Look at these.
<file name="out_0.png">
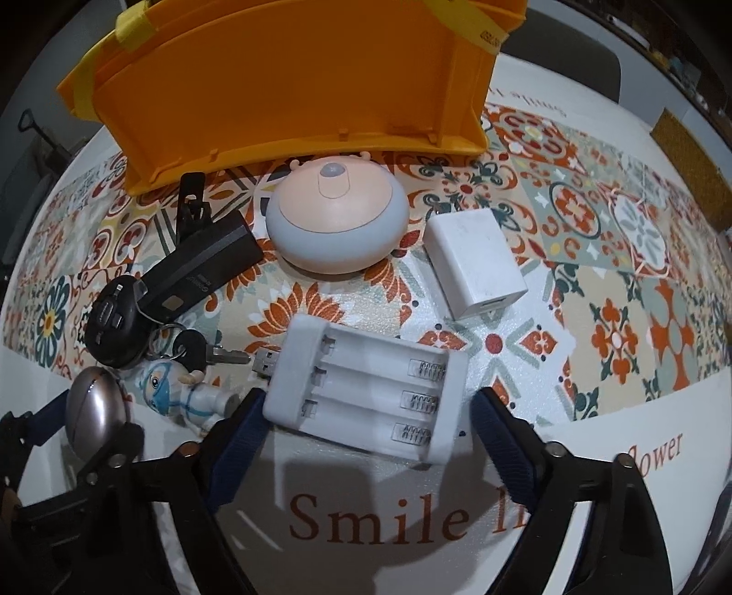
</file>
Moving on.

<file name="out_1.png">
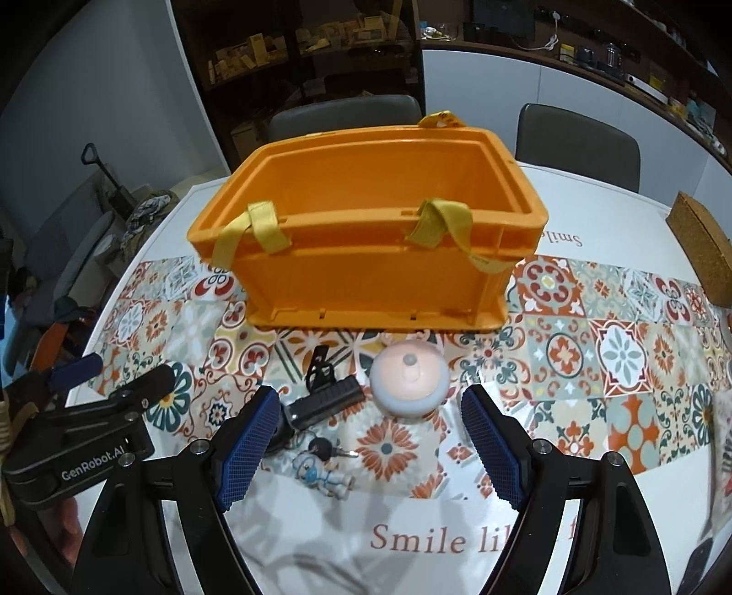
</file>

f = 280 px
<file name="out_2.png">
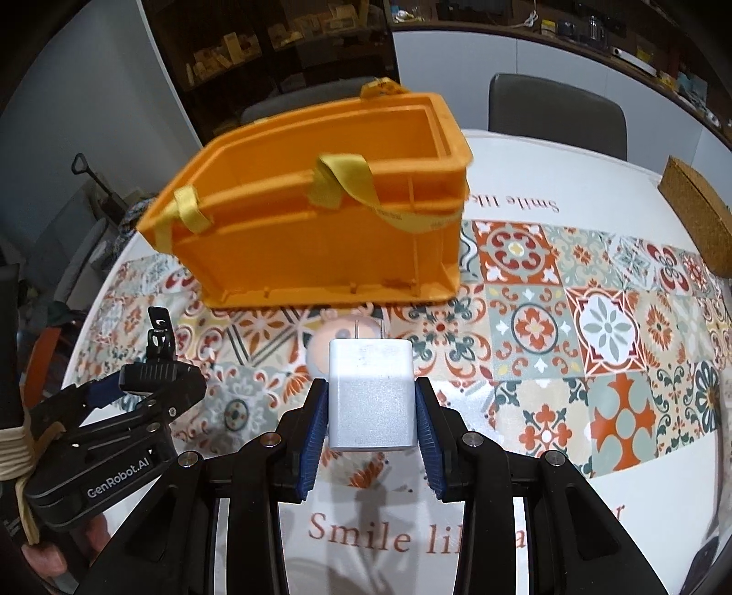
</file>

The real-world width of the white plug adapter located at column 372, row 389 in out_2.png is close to 35 mm.
